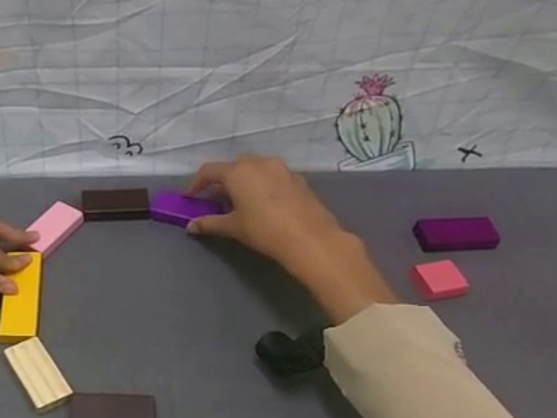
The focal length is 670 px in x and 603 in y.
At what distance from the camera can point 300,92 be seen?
2.018ft

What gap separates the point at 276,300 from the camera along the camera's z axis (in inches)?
22.57

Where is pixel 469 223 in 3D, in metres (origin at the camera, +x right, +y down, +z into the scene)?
(0.155, 0.016, 0.647)

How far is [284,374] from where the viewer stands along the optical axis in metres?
0.497

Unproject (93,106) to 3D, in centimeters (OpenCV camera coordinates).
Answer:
(-16.0, -10.3, 58.6)

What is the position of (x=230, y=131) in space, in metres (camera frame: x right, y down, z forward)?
(-0.044, -0.079, 0.634)

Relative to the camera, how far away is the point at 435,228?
0.639m

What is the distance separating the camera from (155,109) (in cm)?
60.0

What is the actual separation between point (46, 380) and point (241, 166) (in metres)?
0.236

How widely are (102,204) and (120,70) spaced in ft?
0.429

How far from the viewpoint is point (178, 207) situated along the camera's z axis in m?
0.604

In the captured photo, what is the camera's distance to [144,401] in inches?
18.26

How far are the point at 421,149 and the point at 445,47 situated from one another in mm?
107

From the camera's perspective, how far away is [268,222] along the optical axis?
19.73 inches

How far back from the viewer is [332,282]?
18.72 inches
